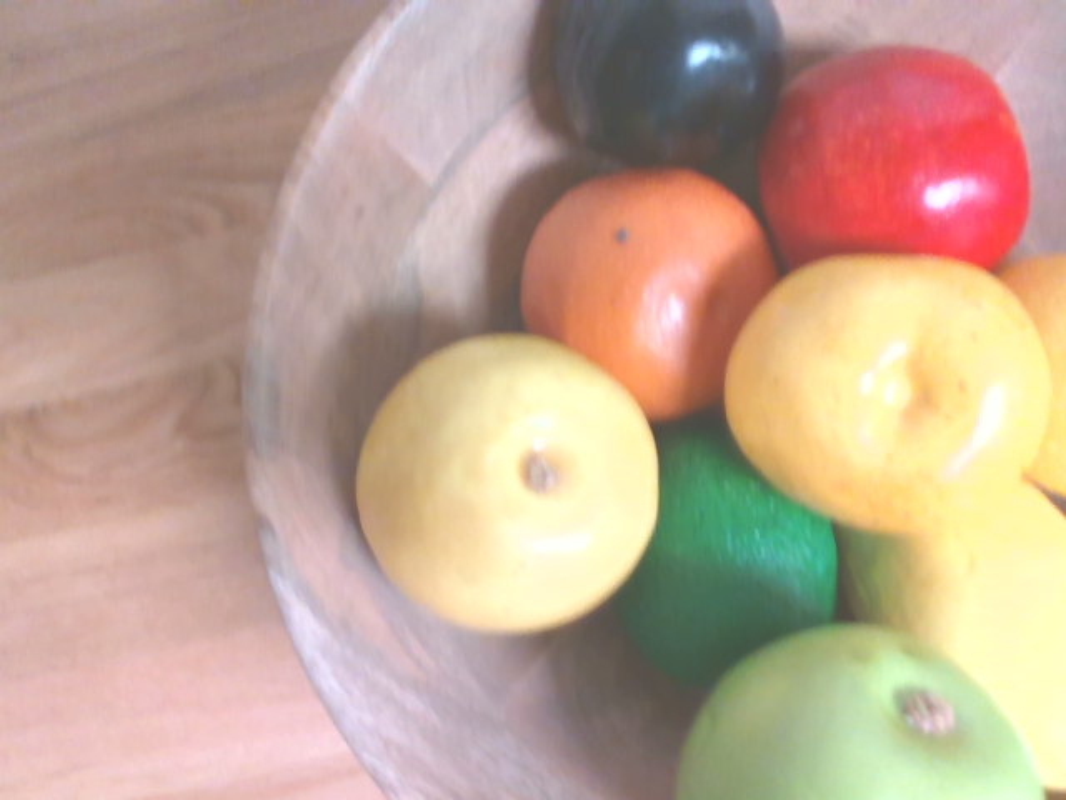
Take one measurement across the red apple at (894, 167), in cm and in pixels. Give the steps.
Actual size ~ 5.5 cm
Edges: (894, 47), (894, 252)
Size in pixels = 252 - 47 = 205 px
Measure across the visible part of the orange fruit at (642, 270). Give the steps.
Actual size ~ 6.4 cm
Edges: (553, 206), (735, 337)
Size in pixels = sqrt((735 - 553)**2 + (337 - 206)**2) = 224 px
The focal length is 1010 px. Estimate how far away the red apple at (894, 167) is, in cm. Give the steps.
Distance = focal length * actual size / size in pixels = 1010 * 5.5 / 205 = 27.1 cm
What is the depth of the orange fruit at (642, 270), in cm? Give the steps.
Distance = focal length * actual size / size in pixels = 1010 * 6.4 / 224 = 28.9 cm
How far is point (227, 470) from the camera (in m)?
0.362
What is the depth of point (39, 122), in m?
0.378
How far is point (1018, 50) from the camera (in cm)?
29.5
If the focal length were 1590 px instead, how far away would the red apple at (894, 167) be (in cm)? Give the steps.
Distance = focal length * actual size / size in pixels = 1590 * 5.5 / 205 = 42.7 cm
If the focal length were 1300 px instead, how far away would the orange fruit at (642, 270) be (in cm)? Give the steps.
Distance = focal length * actual size / size in pixels = 1300 * 6.4 / 224 = 37.1 cm
